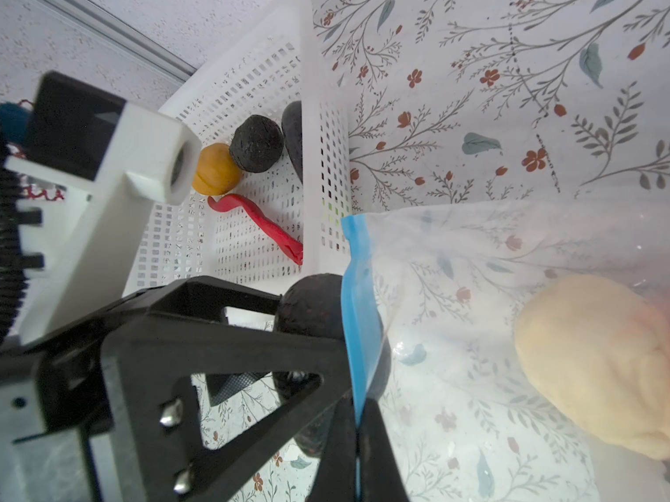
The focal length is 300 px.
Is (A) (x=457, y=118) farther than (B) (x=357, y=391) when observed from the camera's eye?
Yes

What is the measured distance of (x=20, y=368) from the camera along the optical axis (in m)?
0.086

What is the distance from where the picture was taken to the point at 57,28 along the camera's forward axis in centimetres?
53.2

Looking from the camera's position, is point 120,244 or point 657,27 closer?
point 120,244

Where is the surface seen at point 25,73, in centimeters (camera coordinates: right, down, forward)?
(-48.9, -26.5, 50.8)

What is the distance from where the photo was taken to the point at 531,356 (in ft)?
0.529

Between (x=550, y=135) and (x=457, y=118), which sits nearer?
(x=550, y=135)

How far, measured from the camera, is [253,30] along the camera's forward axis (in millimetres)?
288

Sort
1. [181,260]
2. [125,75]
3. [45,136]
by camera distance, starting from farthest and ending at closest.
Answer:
[125,75], [181,260], [45,136]

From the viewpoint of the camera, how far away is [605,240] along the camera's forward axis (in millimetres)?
177

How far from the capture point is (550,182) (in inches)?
7.92

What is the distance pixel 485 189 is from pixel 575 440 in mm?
173

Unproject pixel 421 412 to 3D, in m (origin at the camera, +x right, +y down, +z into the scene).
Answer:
(0.074, 0.127, 0.243)

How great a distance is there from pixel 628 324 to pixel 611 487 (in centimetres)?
10.5

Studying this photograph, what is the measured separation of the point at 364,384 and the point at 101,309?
4.47 inches

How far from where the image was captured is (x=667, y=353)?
0.431ft

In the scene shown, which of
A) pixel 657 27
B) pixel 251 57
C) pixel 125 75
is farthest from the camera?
pixel 125 75

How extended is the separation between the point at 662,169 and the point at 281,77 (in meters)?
0.332

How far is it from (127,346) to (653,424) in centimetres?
22.2

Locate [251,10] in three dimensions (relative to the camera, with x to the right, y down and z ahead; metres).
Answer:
(-0.133, -0.366, 0.485)

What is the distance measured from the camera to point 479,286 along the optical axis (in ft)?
0.711

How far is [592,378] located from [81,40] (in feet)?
2.683

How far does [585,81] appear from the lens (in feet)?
0.636
